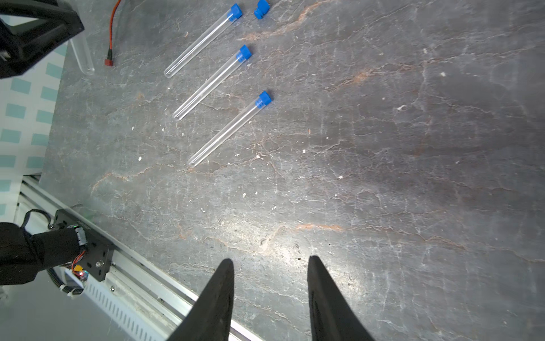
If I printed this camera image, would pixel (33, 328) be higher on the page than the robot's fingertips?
No.
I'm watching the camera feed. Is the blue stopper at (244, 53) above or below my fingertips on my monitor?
In the image, the blue stopper at (244, 53) is above the fingertips.
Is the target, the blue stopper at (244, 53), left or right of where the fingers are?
I'd say left.
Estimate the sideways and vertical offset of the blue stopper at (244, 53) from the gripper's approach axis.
Go 36 mm left and 99 mm up.
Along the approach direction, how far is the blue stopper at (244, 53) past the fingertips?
I'd say 249 mm.
